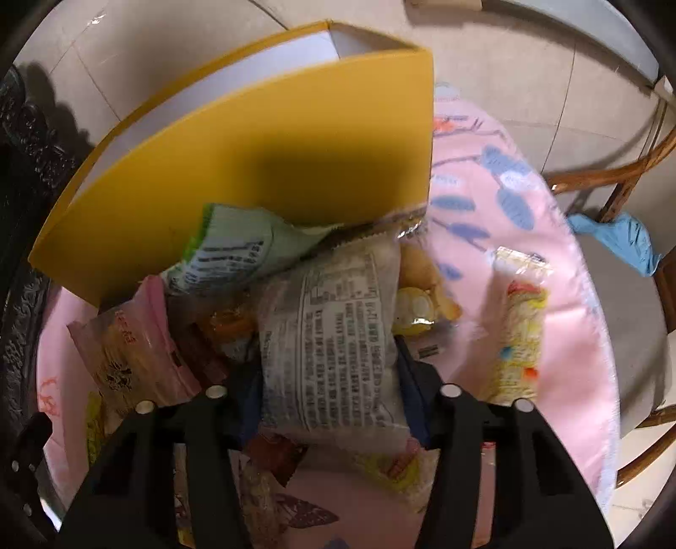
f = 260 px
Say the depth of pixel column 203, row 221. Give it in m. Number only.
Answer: 0.079
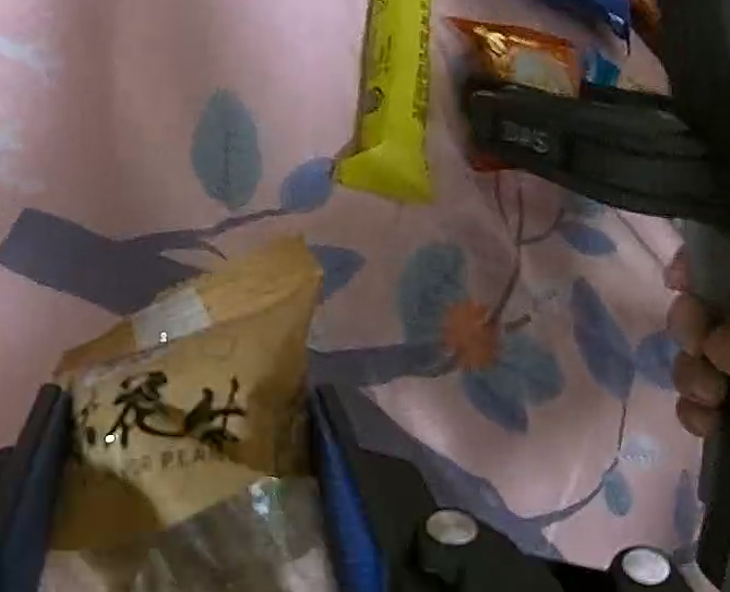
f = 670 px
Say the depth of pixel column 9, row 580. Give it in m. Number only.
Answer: 0.069
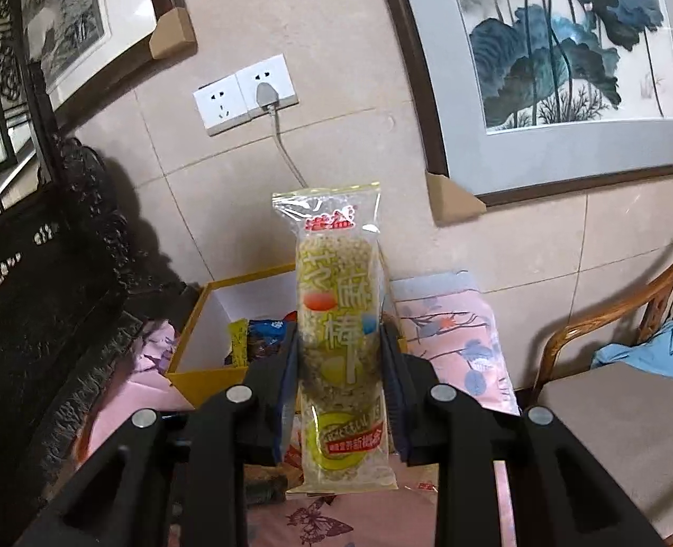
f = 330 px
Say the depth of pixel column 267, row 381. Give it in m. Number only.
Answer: 0.086
